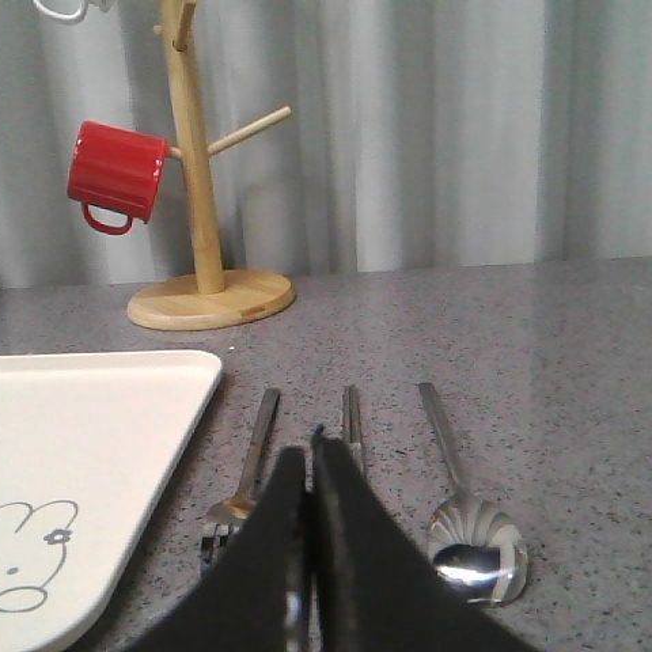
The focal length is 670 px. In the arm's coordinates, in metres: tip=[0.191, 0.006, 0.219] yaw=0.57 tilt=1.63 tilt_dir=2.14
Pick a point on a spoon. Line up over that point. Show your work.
Spoon: at (476, 546)
Going straight down, the gripper lands: below the image
Offset right in the image ≈ 0.051 m
Offset up in the image ≈ 0.113 m
Image right, in the arm's axes = (cos(yaw), sin(yaw)) = (cos(0.57), sin(0.57)) = (0.842, 0.540)
Image up, in the arm's axes = (-sin(yaw), cos(yaw)) = (-0.540, 0.842)
Move = offset right × image right + offset up × image up = 0.051 × (0.842, 0.540) + 0.113 × (-0.540, 0.842) = (-0.018, 0.123) m
Goal = tip + move = (0.191, 0.006) + (-0.018, 0.123) = (0.173, 0.129) m
Distance to move = √((-0.018)² + 0.123²) = 0.124 m
Lined up already (within 0.02 m)? 0.124 ≥ 0.02, so no
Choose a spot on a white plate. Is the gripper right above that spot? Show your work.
White plate: at (23, 469)
Going straight down, the gripper lands: below the image
Offset right in the image ≈ -0.160 m
Offset up in the image ≈ 0.206 m
Image right, in the arm's axes = (cos(yaw), sin(yaw)) = (cos(0.57), sin(0.57)) = (0.842, 0.540)
Image up, in the arm's axes = (-sin(yaw), cos(yaw)) = (-0.540, 0.842)
Move = offset right × image right + offset up × image up = -0.160 × (0.842, 0.540) + 0.206 × (-0.540, 0.842) = (-0.246, 0.087) m
Goal = tip + move = (0.191, 0.006) + (-0.246, 0.087) = (-0.055, 0.093) m
Distance to move = √((-0.246)² + 0.087²) = 0.261 m
Lined up (within 0.02 m)? 0.261 ≥ 0.02, so no
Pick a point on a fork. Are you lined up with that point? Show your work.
Fork: at (226, 516)
Going straight down, the gripper lands: below the image
Offset right in the image ≈ -0.045 m
Offset up in the image ≈ 0.134 m
Image right, in the arm's axes = (cos(yaw), sin(yaw)) = (cos(0.57), sin(0.57)) = (0.842, 0.540)
Image up, in the arm's axes = (-sin(yaw), cos(yaw)) = (-0.540, 0.842)
Move = offset right × image right + offset up × image up = -0.045 × (0.842, 0.540) + 0.134 × (-0.540, 0.842) = (-0.110, 0.089) m
Goal = tip + move = (0.191, 0.006) + (-0.110, 0.089) = (0.081, 0.095) m
Distance to move = √((-0.110)² + 0.089²) = 0.141 m
Lined up (within 0.02 m)? 0.141 ≥ 0.02, so no
